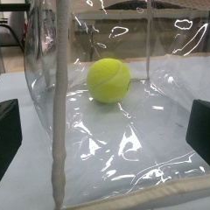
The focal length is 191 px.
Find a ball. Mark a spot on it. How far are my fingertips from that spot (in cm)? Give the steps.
Where the fingertips would meet: at (101, 108), depth ≈ 11.2 cm
Ball: at (108, 80), depth ≈ 27.0 cm
Forward = object depth - fingertip depth = 27.0 - 11.2 = 15.8 cm
Right of the fingertips ≈ 2.5 cm
Down from the fingertips ≈ -3.8 cm
Total distance = sqrt(forward^2 + right^2 + down^2) = sqrt(15.8^2 + 2.5^2 + (-3.8)^2) = 16.4 cm
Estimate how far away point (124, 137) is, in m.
0.228
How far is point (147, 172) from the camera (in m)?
0.183
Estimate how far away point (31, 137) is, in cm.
22.8
